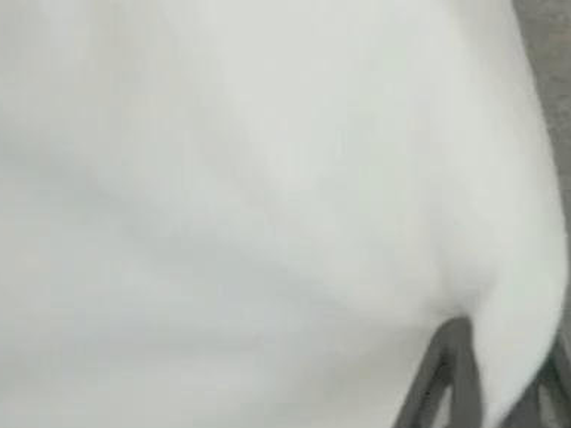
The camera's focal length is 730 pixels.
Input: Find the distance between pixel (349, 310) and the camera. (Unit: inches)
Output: About 5.3 in
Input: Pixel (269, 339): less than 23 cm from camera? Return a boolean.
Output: True
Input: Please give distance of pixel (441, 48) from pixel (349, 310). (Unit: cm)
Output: About 5.0 cm
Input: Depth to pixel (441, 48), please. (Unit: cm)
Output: About 12.6 cm
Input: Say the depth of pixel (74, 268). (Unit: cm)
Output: About 15.2 cm
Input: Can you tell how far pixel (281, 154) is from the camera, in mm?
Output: About 145 mm
